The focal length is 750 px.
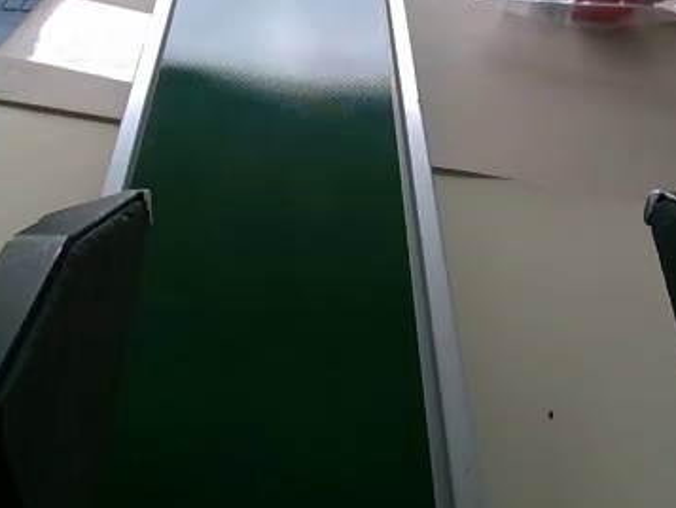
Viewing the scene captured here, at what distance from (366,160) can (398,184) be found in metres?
0.01

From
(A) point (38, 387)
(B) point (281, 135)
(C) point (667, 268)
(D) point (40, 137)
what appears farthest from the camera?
(D) point (40, 137)

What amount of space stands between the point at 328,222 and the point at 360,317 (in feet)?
0.10

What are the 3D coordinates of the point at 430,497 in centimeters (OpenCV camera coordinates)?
(1.8, 4.7, 14.9)

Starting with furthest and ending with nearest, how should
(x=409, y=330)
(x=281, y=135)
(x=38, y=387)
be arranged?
(x=281, y=135), (x=409, y=330), (x=38, y=387)

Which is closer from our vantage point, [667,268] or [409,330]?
[667,268]

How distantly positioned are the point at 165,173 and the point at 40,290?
141 mm

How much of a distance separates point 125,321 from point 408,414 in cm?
8.4

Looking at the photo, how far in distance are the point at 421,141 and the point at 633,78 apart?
0.19 metres

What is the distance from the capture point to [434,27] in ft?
1.23

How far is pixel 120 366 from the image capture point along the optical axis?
8.9cm

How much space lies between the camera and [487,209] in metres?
0.27

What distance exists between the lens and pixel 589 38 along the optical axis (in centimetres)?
37.3

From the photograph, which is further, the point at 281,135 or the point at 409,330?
the point at 281,135

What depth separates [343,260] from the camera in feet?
0.61

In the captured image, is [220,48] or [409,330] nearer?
[409,330]

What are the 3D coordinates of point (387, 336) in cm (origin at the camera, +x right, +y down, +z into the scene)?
(1.1, 1.9, 17.3)

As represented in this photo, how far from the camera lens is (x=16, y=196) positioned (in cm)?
28.8

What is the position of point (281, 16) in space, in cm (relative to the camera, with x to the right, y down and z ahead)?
(-2.0, -8.4, 25.5)

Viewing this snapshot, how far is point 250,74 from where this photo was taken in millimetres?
234

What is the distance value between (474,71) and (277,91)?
0.15 metres

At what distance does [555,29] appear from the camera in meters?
0.38

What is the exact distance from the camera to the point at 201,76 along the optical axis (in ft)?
0.77
